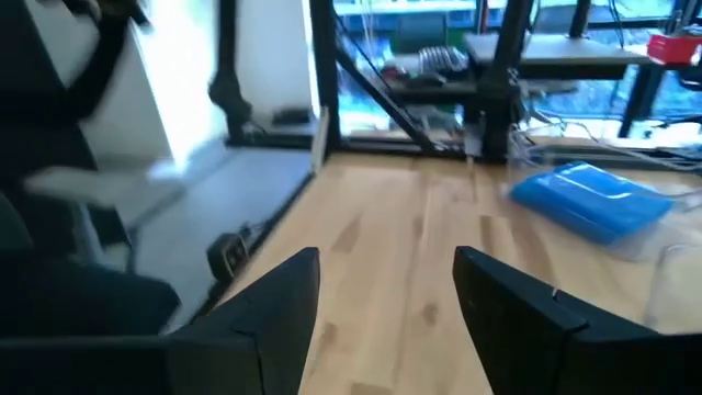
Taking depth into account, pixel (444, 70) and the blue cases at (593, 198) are 0.70m apart.
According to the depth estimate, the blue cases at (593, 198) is 0.53m from the camera.
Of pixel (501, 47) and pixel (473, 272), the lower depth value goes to pixel (473, 272).
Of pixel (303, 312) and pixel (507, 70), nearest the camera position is pixel (303, 312).
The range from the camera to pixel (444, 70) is 1.10m.
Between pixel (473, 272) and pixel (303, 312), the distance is 0.04m.
